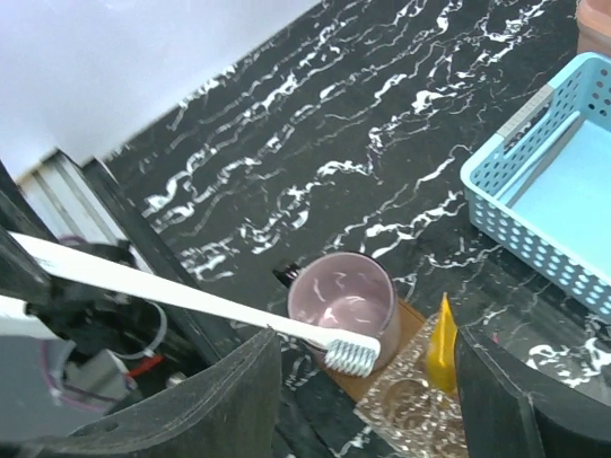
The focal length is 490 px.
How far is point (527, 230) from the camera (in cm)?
44.2
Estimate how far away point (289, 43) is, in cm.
69.8
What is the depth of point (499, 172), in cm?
50.7
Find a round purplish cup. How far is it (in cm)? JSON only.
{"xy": [343, 298], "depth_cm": 46.9}
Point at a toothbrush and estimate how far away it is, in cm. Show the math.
Location: (352, 350)
Opposite edges: (35, 259), (375, 360)
Apparent size = √((375 − 35)² + (360 − 259)²) = 355 px
Physical size ≈ 15.6 cm
Distance from the camera = focal length × physical size / apparent size = 490 × 15.6 / 355 = 21.5 cm
